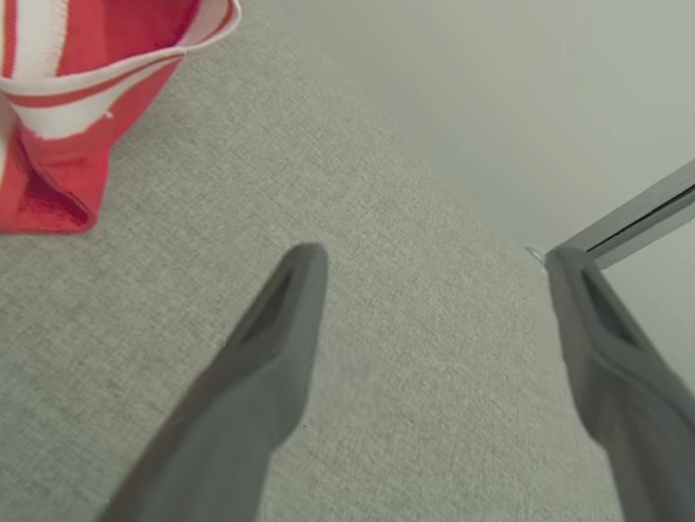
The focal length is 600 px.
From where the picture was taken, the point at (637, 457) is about 7 centimetres away.
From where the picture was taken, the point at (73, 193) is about 19 centimetres away.
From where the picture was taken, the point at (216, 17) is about 21 centimetres away.
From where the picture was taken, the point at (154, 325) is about 20 centimetres away.
